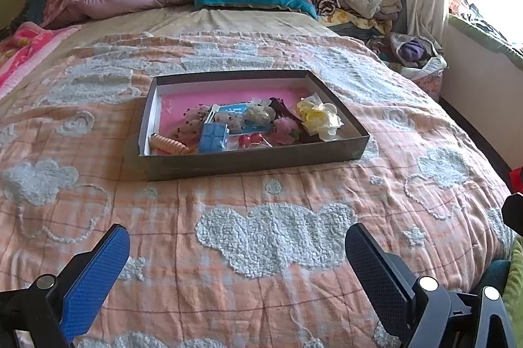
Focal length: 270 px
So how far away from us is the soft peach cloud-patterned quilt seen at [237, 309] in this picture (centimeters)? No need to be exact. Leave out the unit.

21

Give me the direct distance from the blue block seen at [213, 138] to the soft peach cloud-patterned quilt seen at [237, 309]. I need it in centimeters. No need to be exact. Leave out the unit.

19

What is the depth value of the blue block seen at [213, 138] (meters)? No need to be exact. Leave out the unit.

0.31

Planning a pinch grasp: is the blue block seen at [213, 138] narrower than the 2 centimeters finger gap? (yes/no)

No

